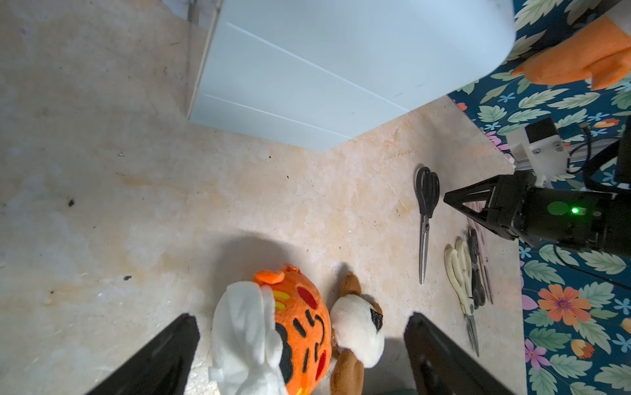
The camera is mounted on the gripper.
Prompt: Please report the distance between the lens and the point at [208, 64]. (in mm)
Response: I'd say 106 millimetres.

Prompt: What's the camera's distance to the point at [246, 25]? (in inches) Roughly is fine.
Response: It's about 3 inches away.

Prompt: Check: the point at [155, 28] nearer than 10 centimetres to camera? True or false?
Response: false

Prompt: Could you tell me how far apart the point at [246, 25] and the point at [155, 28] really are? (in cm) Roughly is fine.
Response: ~14 centimetres

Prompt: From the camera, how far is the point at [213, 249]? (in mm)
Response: Around 178 millimetres.

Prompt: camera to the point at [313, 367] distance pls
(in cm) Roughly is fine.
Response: Estimated at 15 centimetres.

